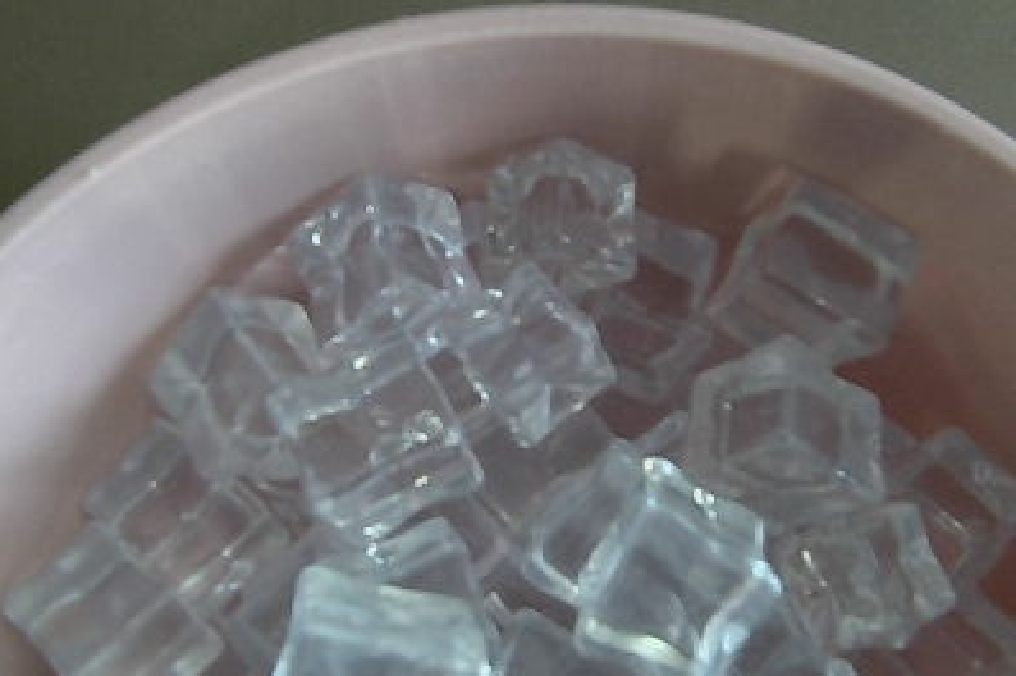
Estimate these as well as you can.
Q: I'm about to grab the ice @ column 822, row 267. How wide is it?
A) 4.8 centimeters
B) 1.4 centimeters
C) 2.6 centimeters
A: C
